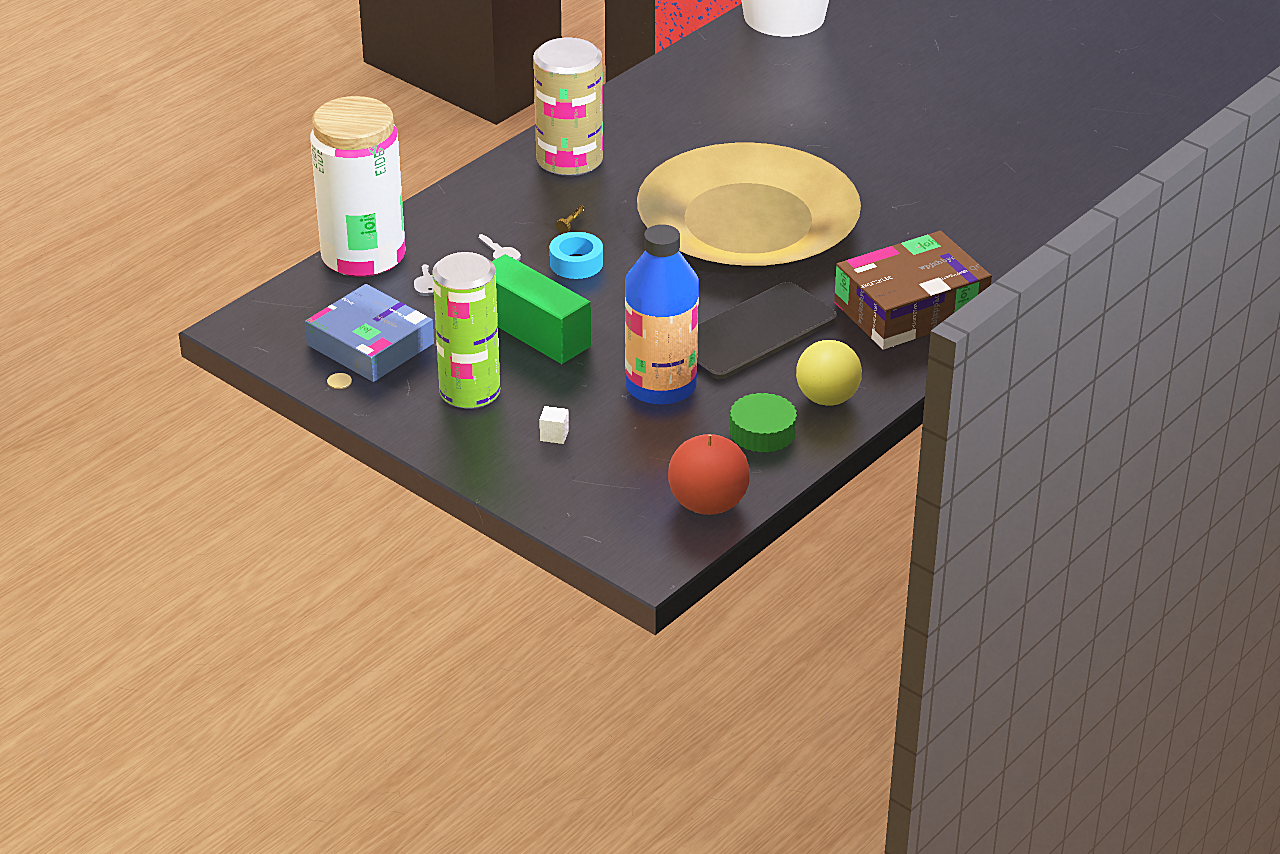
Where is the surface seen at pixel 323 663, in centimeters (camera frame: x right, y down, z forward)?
(-40.2, 30.0, 326.1)

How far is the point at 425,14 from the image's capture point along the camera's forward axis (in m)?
4.260

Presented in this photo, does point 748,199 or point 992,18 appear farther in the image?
point 992,18

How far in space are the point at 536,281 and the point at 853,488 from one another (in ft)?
4.341

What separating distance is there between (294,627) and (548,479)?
123.8cm

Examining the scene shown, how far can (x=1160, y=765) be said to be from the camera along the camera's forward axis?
232.5 centimetres

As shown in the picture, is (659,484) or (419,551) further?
(419,551)

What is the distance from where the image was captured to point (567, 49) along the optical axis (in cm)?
247.1

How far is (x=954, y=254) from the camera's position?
233.5 cm

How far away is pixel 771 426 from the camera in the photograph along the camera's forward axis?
7.139ft

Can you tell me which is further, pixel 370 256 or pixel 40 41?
pixel 40 41

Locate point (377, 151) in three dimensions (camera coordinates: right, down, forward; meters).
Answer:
(-0.235, -0.247, 2.303)

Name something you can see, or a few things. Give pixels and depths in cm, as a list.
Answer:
- can [568, 106]: 246.6 cm
- cap [763, 422]: 218.0 cm

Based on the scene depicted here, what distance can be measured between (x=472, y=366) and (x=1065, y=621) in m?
0.552

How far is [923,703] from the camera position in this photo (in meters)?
1.845

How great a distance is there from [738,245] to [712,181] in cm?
10.9

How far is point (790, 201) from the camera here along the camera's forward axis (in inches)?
97.55

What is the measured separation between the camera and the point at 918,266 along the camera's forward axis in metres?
2.320
